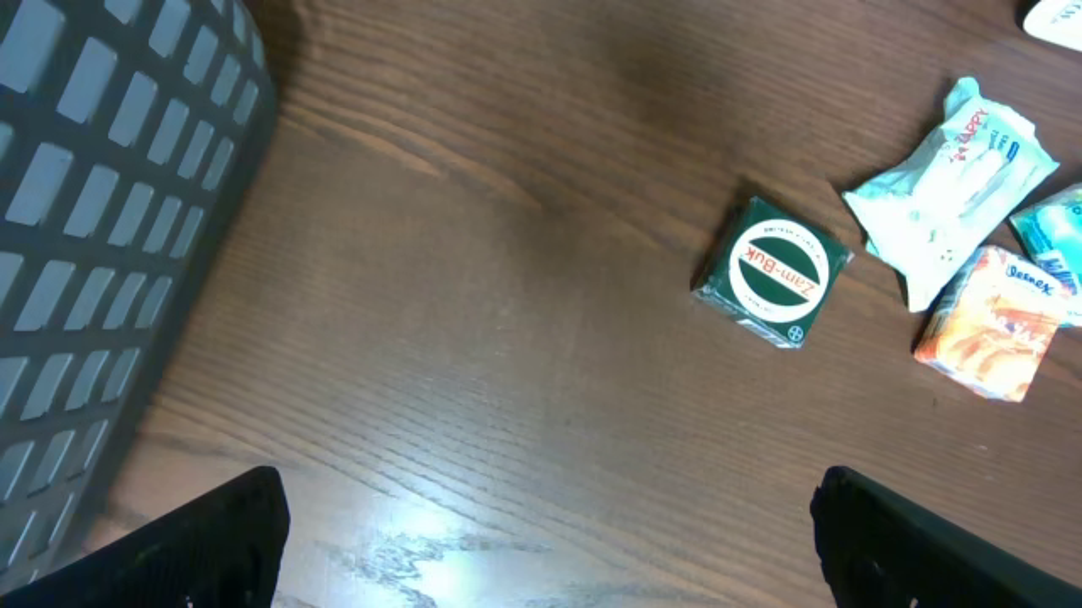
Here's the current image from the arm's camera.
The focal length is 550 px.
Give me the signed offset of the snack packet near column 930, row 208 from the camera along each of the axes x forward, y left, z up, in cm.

29.5, -21.0, 5.3

